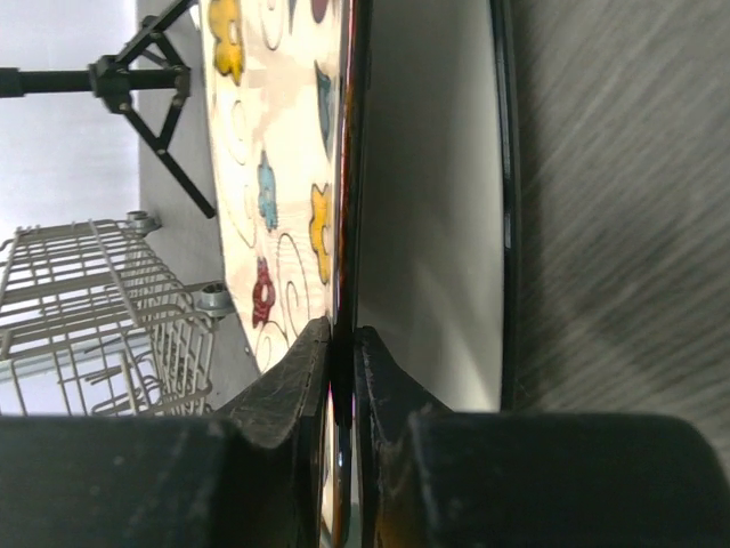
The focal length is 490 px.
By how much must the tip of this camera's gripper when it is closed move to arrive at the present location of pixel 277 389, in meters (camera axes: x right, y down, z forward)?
(-0.009, 0.004, -0.060)

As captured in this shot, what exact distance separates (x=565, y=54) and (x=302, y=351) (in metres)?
0.10

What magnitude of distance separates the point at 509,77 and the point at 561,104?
1.6 cm

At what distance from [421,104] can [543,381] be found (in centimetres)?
9.9

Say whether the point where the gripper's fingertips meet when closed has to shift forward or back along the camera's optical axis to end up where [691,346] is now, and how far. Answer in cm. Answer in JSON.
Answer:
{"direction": "back", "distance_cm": 3.5}

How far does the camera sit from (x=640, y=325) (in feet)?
0.41

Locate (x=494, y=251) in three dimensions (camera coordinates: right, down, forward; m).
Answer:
(0.040, -0.007, 0.153)

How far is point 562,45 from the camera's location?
0.13 meters

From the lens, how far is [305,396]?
8.7 cm

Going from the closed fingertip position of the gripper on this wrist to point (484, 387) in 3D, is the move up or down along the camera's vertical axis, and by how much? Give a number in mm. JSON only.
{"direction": "down", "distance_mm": 20}

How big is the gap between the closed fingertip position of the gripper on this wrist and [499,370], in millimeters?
51

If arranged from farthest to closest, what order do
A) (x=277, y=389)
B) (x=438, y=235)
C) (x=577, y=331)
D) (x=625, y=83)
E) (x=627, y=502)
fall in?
1. (x=438, y=235)
2. (x=577, y=331)
3. (x=625, y=83)
4. (x=277, y=389)
5. (x=627, y=502)

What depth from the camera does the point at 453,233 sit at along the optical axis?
168 mm

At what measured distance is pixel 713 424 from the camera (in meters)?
0.11

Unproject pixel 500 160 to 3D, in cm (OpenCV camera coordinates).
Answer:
(3.9, -3.3, 14.3)

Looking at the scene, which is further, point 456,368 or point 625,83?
point 456,368

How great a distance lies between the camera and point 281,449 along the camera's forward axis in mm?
42

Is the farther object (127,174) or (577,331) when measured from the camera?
(127,174)

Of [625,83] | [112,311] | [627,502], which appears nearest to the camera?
[627,502]

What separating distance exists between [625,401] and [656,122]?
0.231 ft

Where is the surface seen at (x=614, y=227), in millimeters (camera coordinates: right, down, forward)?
(63, -12, 125)

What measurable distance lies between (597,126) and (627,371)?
0.208ft

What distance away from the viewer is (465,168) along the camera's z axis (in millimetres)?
157

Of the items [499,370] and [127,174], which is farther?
[127,174]

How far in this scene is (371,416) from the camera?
7.8cm

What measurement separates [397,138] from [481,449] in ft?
0.53

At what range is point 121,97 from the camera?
349 millimetres
